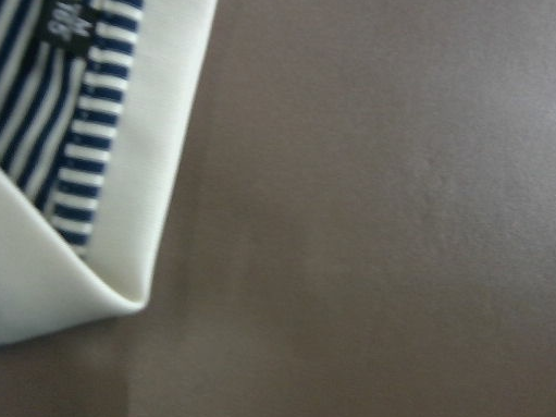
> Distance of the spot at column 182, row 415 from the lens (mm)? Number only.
169
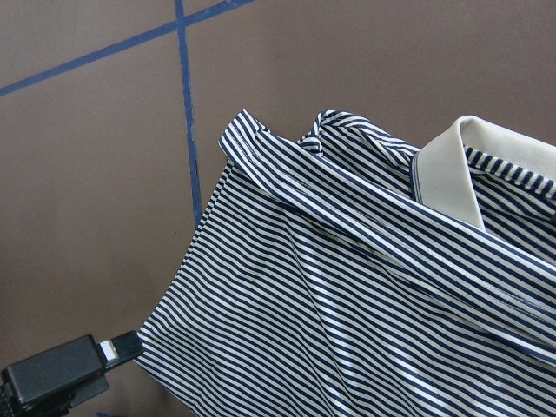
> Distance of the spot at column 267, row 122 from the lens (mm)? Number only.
347
